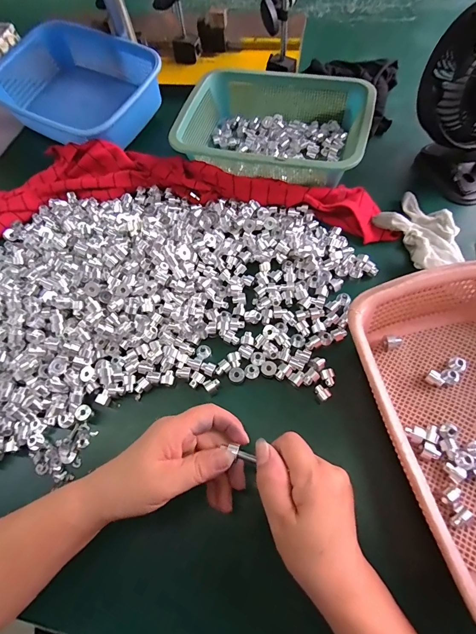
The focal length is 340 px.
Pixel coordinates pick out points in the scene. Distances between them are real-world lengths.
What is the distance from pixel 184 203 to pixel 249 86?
23.2 centimetres

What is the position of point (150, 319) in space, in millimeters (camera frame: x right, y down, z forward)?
(-103, 3, 404)

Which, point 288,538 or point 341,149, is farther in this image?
point 341,149

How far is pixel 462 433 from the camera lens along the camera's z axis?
347 millimetres

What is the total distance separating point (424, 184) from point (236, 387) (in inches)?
16.61

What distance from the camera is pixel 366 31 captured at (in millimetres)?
700

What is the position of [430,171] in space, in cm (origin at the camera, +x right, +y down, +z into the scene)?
(29.1, -22.0, 51.4)

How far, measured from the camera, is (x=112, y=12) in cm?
55.8

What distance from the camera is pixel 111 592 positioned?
0.296m

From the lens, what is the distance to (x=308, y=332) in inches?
15.79

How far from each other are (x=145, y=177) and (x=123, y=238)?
139 millimetres

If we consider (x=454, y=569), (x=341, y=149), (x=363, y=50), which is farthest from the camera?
(x=363, y=50)

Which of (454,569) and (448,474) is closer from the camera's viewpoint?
(454,569)

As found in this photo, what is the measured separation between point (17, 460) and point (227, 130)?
1.825 feet

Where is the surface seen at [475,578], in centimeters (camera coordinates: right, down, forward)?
(20.2, 22.3, 29.0)

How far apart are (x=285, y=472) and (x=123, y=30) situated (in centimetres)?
72.7

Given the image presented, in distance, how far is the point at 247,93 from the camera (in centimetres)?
56.1

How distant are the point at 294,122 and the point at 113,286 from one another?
392 millimetres

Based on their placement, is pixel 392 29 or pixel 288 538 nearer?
pixel 288 538

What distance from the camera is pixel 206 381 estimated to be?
382mm

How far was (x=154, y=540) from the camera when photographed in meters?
0.320

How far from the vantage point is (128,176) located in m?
0.523

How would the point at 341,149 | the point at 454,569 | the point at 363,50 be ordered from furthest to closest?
the point at 363,50 > the point at 341,149 > the point at 454,569
